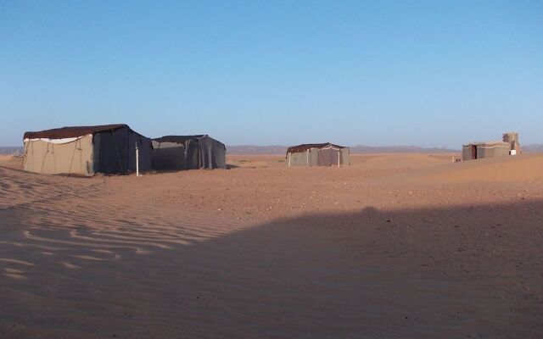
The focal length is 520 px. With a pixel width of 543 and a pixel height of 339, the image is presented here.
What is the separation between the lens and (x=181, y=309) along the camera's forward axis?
4.21 metres

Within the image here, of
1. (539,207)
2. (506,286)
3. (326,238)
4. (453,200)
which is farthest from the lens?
(453,200)

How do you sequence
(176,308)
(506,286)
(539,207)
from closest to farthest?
(176,308)
(506,286)
(539,207)

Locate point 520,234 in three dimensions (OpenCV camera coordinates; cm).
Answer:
(393, 102, 829)

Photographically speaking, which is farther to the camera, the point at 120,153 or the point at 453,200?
the point at 120,153

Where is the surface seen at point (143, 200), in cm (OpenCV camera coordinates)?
(-351, 85, 1444)

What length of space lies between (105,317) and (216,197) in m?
11.6

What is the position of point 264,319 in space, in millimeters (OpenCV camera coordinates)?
(-56, 1171, 4082)

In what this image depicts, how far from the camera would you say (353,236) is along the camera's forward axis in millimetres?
8484

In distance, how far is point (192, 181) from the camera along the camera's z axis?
23.2 metres

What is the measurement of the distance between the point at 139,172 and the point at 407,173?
48.4 feet

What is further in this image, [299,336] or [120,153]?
[120,153]

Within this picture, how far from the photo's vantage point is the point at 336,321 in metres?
4.13

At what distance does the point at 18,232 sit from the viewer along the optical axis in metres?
7.62

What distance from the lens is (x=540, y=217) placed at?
10047 mm

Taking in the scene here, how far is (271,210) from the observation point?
1251 cm

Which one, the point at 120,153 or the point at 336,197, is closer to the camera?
the point at 336,197

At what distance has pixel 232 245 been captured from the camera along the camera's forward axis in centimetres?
744

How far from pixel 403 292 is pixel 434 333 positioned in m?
1.15

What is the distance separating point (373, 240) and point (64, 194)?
33.2 feet

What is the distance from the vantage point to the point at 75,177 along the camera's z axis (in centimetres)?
2405

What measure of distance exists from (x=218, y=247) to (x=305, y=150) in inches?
1481

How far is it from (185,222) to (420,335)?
657 cm
